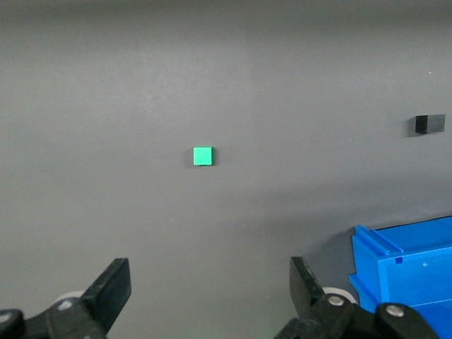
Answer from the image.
hand-frame displacement to the green cube at x=203, y=158	Left: 4.3 cm / up: 5.5 cm / forward: 41.8 cm.
